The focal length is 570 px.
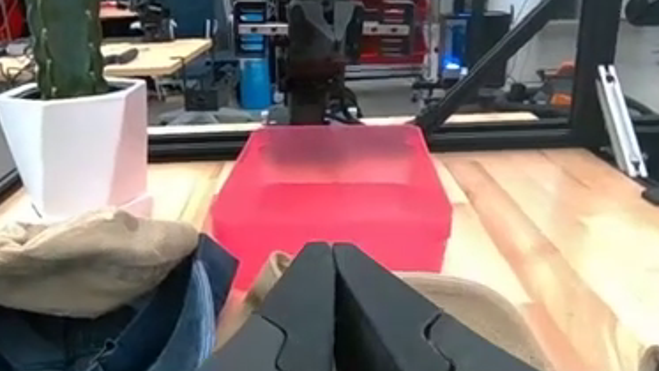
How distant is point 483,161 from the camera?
0.741m

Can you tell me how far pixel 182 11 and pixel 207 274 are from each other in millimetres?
3281

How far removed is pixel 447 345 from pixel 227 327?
355 mm

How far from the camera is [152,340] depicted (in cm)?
36.0

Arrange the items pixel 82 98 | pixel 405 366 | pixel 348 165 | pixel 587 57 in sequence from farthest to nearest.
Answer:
pixel 587 57, pixel 348 165, pixel 82 98, pixel 405 366

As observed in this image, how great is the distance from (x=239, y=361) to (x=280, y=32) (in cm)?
55.6

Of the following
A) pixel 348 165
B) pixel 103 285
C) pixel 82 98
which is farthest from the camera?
pixel 348 165

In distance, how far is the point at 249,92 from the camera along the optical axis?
14.018 feet

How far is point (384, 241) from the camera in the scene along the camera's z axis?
0.438m

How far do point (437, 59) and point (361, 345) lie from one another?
4.495 metres

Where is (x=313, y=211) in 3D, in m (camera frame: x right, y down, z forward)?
(-0.018, 0.027, 0.602)

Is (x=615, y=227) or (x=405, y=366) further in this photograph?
(x=615, y=227)

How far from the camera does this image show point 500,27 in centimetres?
408.1

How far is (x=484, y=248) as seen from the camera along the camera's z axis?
52.8 cm

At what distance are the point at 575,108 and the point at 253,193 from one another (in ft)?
1.478

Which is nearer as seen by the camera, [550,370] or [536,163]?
[550,370]

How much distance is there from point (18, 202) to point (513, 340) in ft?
1.808

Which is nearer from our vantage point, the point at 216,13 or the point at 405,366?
the point at 405,366

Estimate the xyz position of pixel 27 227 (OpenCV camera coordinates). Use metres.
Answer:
(-0.187, 0.026, 0.338)

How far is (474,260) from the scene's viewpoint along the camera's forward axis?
19.95 inches

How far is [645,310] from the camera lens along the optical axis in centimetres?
43.5

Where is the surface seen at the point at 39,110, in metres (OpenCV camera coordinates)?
(-0.258, -0.067, 0.486)

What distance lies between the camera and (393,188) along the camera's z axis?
657mm
